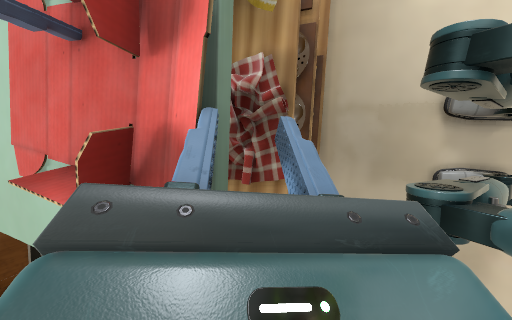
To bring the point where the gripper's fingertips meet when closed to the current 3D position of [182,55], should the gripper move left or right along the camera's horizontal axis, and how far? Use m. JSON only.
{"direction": "left", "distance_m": 0.046}

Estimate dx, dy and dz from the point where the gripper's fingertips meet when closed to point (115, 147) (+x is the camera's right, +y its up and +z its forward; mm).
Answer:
(-109, -14, 25)

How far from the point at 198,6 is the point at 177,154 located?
3.80 inches

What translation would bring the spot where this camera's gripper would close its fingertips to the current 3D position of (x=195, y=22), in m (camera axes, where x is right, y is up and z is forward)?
(-0.033, 0.062, -0.015)

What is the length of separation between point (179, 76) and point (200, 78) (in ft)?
0.11

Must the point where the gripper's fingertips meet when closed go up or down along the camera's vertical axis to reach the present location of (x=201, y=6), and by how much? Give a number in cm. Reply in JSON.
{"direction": "up", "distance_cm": 6.8}

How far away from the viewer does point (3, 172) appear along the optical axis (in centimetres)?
32.2

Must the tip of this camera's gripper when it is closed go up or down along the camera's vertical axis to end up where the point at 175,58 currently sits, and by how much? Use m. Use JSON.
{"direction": "up", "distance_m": 0.053}

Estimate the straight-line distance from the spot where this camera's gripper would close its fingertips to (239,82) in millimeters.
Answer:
307

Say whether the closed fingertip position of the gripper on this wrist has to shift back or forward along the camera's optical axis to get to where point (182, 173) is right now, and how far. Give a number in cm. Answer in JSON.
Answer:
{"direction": "back", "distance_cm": 6.3}

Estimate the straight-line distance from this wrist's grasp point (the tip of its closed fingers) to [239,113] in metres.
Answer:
0.32

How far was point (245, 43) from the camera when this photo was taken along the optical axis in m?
0.45

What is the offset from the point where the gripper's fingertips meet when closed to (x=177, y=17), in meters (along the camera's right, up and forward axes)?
(-0.053, 0.082, 0.010)

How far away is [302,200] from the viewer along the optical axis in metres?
0.07

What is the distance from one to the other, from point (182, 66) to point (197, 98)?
0.04 metres

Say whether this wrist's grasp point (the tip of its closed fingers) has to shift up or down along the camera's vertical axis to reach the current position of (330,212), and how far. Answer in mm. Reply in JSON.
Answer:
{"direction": "down", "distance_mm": 41}

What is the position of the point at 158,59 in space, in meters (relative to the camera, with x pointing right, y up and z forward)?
(-0.080, 0.082, 0.176)

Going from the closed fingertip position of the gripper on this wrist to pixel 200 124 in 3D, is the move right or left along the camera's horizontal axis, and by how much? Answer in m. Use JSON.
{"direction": "left", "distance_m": 0.026}

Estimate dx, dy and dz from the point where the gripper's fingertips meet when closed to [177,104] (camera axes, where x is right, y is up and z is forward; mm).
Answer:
(-52, 16, 8)

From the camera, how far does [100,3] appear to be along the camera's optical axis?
15.4 centimetres
